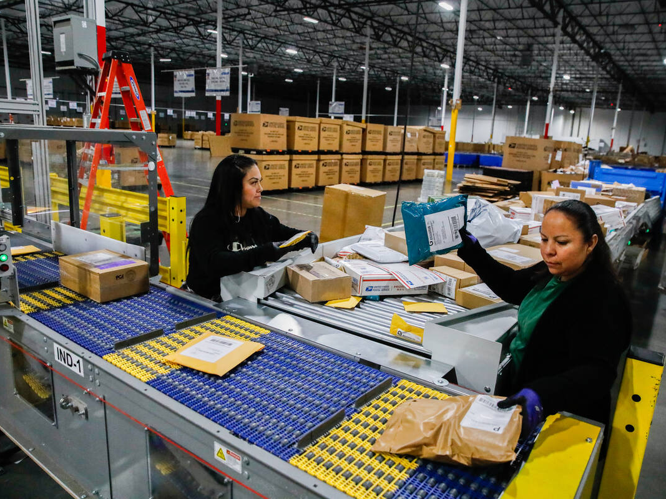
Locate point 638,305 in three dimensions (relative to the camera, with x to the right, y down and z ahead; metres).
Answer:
(3.67, 0.67, 5.67)

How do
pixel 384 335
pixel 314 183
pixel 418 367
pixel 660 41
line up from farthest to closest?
pixel 660 41 > pixel 314 183 > pixel 384 335 > pixel 418 367

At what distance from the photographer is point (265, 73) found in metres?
31.1

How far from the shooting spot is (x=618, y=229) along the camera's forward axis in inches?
189

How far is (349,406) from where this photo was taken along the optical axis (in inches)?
56.7

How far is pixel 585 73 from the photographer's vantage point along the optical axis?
2569cm

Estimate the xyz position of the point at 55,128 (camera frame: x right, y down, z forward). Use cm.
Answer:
(-127, -55, 219)

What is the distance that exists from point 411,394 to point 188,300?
4.10 ft

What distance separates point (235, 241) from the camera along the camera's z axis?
8.93 ft

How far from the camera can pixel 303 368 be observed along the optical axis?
1.68m

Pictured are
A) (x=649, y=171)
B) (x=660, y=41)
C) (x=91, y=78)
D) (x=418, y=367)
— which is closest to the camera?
(x=418, y=367)

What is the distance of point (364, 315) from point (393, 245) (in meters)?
0.98

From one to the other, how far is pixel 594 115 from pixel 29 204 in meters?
38.4

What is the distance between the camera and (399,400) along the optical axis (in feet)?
4.95

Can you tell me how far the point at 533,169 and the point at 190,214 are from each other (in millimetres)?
6883

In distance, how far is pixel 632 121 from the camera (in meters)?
33.0

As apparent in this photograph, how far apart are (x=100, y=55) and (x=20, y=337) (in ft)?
13.2

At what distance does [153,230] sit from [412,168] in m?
13.9

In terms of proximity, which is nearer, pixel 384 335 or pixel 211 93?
pixel 384 335

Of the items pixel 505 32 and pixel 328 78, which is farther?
pixel 328 78

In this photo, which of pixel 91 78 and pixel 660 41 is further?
pixel 660 41

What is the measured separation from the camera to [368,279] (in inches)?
102

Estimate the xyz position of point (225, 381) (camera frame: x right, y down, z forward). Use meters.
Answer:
(-0.35, 0.43, 1.57)
